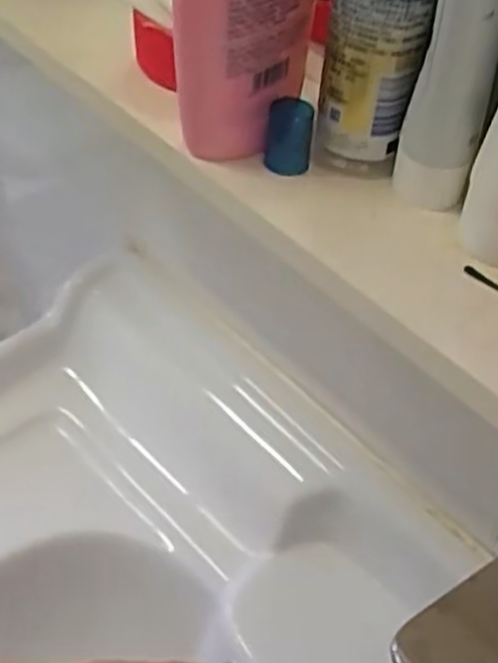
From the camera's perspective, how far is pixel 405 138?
328 millimetres

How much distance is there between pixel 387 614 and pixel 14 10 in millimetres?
417

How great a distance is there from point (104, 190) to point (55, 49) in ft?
3.28

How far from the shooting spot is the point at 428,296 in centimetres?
29.1

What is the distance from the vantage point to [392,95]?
0.32 meters

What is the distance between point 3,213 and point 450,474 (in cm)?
114.4

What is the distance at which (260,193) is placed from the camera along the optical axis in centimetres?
32.8

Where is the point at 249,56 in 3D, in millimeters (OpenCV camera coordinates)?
(1, -107, 315)

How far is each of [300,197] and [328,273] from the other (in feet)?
0.14

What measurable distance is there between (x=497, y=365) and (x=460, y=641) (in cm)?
10.1

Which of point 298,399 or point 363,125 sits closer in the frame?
point 363,125

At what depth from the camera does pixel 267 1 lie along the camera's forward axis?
1.002 ft

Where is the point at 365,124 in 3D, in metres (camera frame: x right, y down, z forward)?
(0.048, -0.084, 0.326)

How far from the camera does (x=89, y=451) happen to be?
576 millimetres

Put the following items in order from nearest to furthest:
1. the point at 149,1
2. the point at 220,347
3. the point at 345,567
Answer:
the point at 149,1 < the point at 345,567 < the point at 220,347

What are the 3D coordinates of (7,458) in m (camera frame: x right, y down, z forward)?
(-0.174, 0.093, 0.571)

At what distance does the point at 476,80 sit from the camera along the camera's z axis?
0.968ft

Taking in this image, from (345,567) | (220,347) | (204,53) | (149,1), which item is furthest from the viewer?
(220,347)

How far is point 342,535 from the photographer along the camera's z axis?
51.8cm

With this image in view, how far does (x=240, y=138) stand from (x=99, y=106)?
0.268ft

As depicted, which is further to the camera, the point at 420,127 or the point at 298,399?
the point at 298,399

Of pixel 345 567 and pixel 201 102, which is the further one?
pixel 345 567

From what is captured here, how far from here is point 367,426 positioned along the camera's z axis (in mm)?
527
